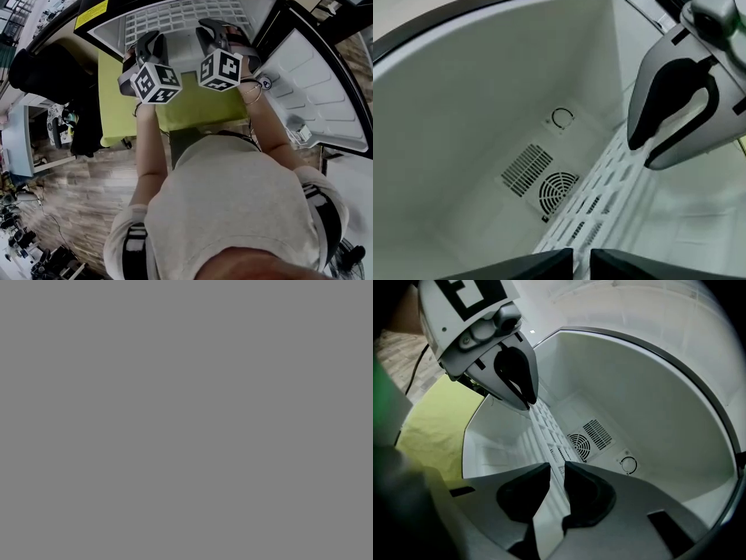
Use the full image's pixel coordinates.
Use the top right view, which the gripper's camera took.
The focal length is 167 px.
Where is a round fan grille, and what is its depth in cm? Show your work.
Location: (558, 185)
Opposite edges: (541, 207), (566, 172)
Size in pixels = sqrt((566 - 541)^2 + (207 - 172)^2) = 43 px
True size: about 7.4 cm
Depth = focal length * true size / size in pixels = 167 * 7.4 / 43 = 28.7 cm
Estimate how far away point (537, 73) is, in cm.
18.8
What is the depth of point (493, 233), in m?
0.22
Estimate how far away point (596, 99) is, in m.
0.30
